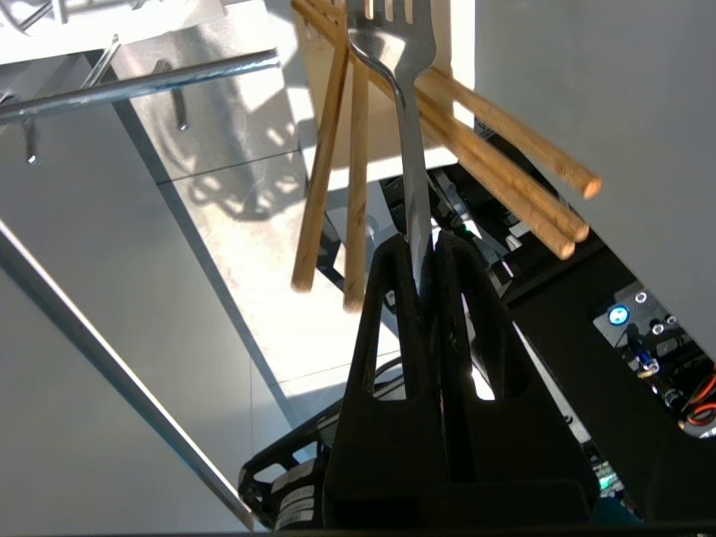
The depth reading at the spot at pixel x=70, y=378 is 447 millimeters.
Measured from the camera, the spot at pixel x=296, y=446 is 488 millimeters away.
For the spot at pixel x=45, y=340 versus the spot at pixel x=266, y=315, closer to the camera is the spot at pixel x=45, y=340.
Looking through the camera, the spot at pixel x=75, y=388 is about 451 millimeters away.
